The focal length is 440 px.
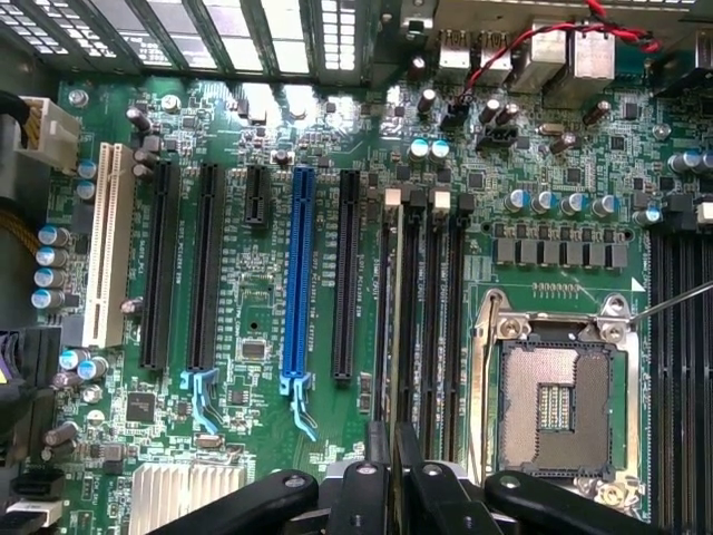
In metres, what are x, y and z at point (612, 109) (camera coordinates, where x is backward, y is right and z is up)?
(-0.206, 0.122, 0.077)

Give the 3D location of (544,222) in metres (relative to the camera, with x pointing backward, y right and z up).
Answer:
(-0.201, 0.087, 0.023)

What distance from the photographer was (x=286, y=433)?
0.192 m

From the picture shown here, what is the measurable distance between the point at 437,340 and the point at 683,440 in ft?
0.391

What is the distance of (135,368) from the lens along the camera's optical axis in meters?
0.192

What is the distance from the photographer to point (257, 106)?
20.2 cm

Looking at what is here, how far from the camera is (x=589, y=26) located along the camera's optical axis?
0.552 ft

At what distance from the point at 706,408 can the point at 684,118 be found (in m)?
0.135

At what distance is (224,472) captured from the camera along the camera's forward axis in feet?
0.608

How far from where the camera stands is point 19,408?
0.460ft

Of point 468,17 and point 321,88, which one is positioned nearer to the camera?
point 468,17

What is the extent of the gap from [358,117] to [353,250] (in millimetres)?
62

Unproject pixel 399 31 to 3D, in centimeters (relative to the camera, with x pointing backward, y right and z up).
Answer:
(-18.4, 1.9, 10.2)

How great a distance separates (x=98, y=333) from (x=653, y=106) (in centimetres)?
27.0

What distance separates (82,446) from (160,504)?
0.044m

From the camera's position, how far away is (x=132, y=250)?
0.639 feet

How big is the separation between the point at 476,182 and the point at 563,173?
4.1cm

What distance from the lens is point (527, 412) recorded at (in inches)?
7.60

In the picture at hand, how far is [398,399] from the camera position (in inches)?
7.56
